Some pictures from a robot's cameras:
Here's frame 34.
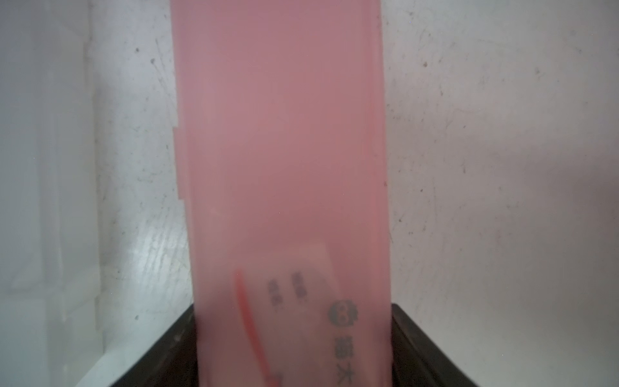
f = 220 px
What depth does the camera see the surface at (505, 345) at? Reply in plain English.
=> 13.0 centimetres or so.
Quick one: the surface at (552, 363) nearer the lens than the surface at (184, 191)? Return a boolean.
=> False
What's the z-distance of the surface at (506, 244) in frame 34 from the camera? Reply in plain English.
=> Estimated at 12.8 centimetres.
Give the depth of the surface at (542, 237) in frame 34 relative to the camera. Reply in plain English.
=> Looks like 13.1 centimetres.
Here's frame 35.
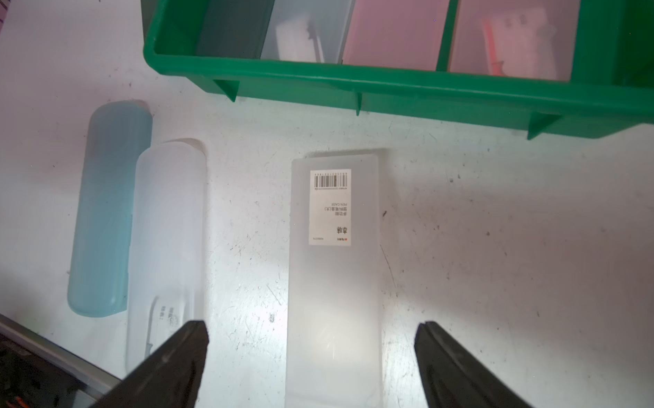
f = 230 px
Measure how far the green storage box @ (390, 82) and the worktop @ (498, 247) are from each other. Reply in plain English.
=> Around 14.0 centimetres.
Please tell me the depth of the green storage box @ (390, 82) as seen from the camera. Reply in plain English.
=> About 14.8 centimetres from the camera.
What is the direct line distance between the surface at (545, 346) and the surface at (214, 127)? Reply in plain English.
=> Close to 32.4 centimetres.
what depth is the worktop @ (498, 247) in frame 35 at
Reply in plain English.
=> The camera is 18.1 centimetres from the worktop @ (498, 247) in frame 35.
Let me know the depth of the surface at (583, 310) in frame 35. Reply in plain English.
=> Maybe 16.8 centimetres.
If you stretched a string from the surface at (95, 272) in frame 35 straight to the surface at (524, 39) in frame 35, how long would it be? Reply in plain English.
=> 42.2 centimetres or so.
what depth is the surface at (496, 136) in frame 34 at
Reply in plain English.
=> Close to 12.4 centimetres.
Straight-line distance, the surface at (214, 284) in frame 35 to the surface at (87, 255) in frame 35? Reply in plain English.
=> My estimate is 14.3 centimetres.
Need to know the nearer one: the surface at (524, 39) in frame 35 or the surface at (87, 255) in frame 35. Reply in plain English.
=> Pretty sure it's the surface at (524, 39) in frame 35.
